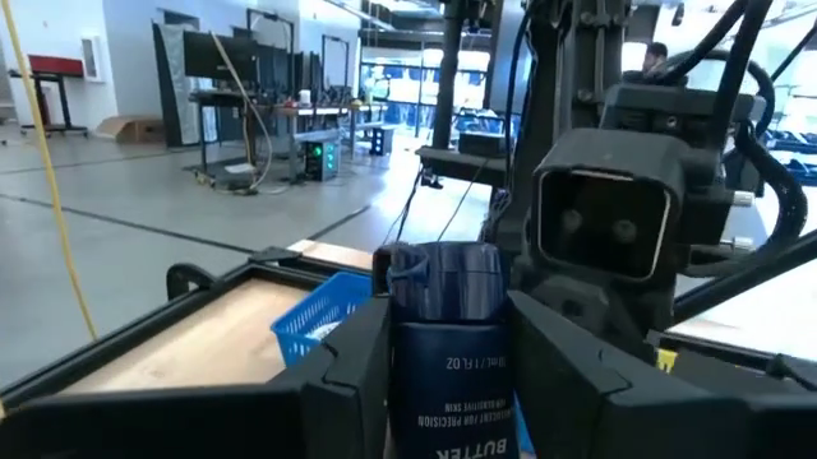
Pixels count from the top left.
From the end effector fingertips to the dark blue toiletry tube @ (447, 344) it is 19 mm.
